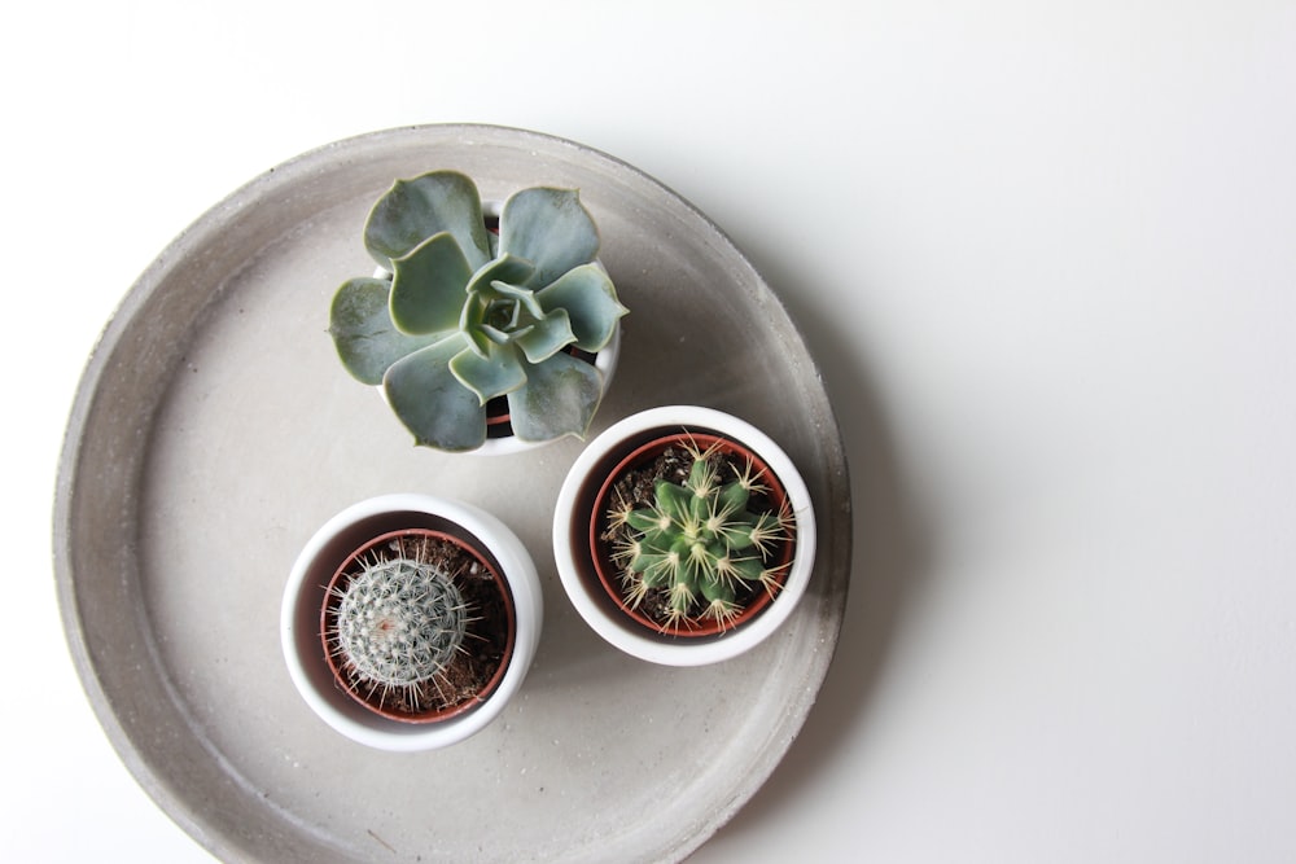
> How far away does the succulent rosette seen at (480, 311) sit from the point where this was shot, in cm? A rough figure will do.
That's 38 centimetres.
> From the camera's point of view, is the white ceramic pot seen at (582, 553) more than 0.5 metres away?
no
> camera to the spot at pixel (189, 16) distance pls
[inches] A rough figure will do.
Depth: 19 inches.
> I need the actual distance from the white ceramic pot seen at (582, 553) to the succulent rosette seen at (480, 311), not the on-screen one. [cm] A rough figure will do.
8 centimetres or so.
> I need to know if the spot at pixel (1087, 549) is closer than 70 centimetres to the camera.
yes
